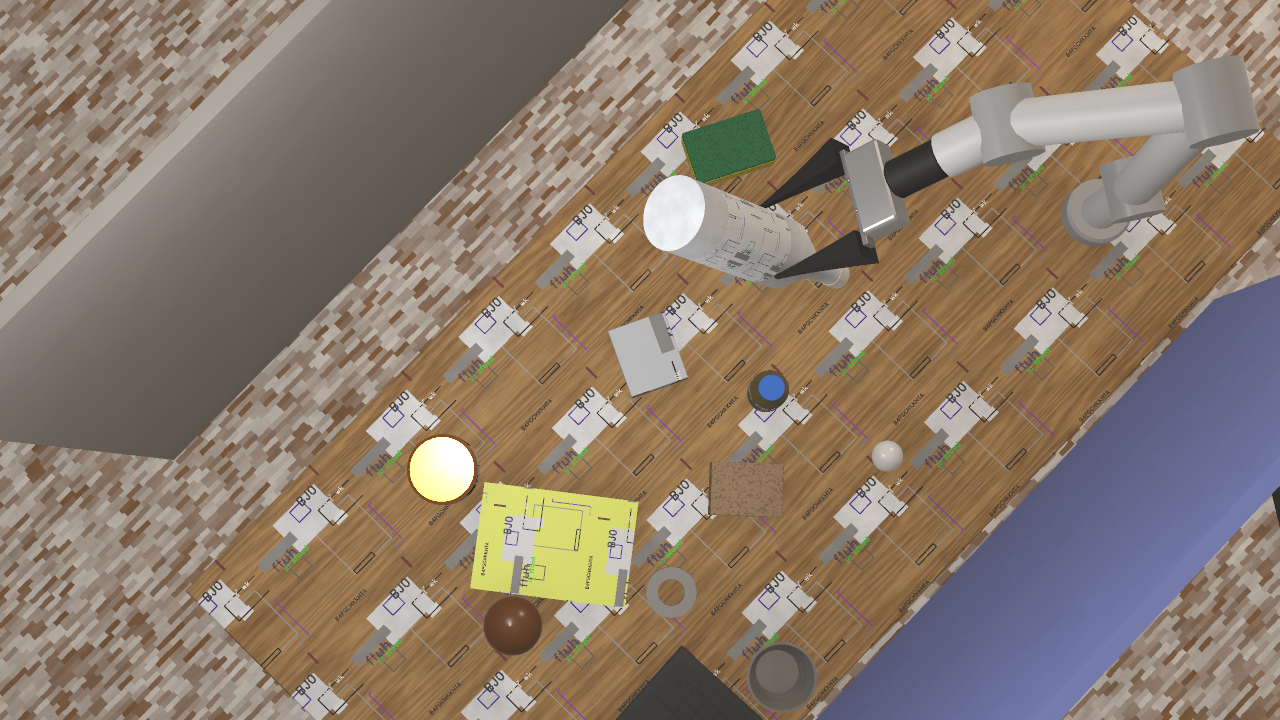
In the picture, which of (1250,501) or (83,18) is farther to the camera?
(83,18)

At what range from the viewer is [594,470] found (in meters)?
2.113

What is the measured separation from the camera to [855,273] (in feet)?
6.999

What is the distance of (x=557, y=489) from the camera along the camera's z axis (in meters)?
2.111

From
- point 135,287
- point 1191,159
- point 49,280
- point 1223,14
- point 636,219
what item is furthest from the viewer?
point 1223,14

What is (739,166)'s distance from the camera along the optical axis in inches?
82.87

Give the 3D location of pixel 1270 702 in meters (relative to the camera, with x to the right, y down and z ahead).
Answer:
(0.996, 0.541, 2.746)

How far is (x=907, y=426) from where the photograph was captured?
2117mm

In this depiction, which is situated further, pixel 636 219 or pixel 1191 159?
pixel 636 219

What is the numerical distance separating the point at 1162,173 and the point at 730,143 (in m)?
0.561

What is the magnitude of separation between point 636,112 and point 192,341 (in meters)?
0.855

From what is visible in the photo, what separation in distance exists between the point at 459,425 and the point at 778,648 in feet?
1.538

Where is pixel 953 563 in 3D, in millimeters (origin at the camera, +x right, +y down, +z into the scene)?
(499, 324, 2766)

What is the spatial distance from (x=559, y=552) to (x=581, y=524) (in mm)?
43

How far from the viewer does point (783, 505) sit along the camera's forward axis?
2.109 meters

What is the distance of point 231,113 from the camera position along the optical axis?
1819mm

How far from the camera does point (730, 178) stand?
2.138 m

